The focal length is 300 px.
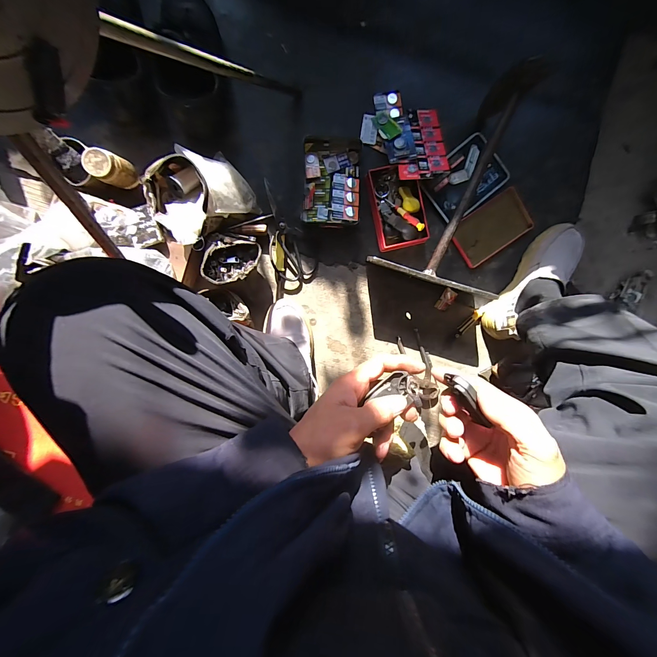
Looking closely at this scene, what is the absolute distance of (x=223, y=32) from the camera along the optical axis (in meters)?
0.533

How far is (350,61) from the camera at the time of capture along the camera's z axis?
1.906 ft

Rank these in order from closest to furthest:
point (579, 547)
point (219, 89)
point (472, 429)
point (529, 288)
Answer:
point (579, 547), point (472, 429), point (219, 89), point (529, 288)

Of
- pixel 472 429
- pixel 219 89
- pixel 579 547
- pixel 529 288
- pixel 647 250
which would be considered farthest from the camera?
pixel 647 250

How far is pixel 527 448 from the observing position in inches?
9.33

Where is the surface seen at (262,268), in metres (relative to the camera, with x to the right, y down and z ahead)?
(-0.133, -0.121, 0.608)

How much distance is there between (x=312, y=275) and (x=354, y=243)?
10.8 centimetres

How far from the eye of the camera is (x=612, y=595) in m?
0.204

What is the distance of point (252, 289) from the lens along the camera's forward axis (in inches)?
23.59

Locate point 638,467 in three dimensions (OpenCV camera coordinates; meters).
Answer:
(0.256, 0.114, 0.247)

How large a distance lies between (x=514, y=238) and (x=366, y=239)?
30.7 cm

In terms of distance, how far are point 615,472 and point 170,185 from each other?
2.194ft

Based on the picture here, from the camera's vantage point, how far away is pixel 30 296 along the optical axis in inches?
8.99

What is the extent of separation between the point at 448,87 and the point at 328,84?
23.2 centimetres

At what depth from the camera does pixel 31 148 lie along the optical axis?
0.831 ft

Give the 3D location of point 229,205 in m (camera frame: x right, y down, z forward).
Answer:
(-0.172, -0.212, 0.519)

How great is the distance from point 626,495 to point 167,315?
16.44 inches

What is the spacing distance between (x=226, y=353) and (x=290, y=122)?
1.651ft

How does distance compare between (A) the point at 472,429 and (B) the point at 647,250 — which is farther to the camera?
(B) the point at 647,250

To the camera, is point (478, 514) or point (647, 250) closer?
point (478, 514)

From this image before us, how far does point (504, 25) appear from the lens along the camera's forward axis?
54.6 cm

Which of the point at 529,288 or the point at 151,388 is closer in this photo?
the point at 151,388

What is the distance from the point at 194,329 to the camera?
28.1 centimetres
